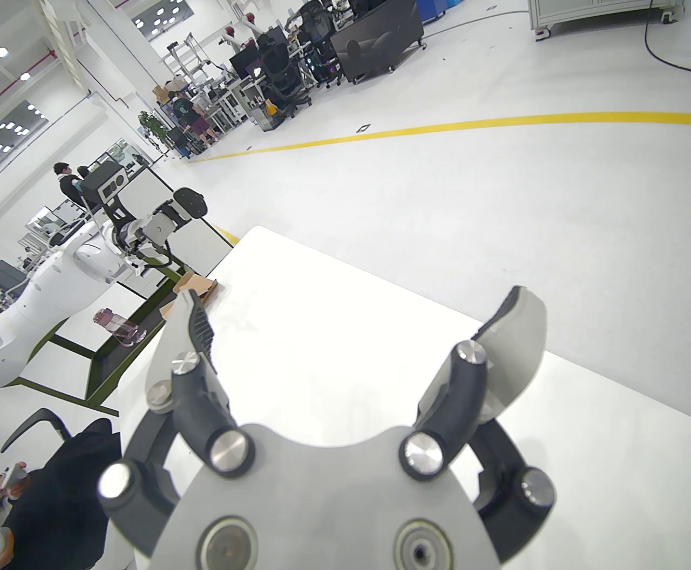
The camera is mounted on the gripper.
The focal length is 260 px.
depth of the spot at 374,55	8.3 feet
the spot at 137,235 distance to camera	1.4 feet
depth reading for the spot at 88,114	12.4 feet
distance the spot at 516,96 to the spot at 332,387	7.2 feet
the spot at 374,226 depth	4.9 feet
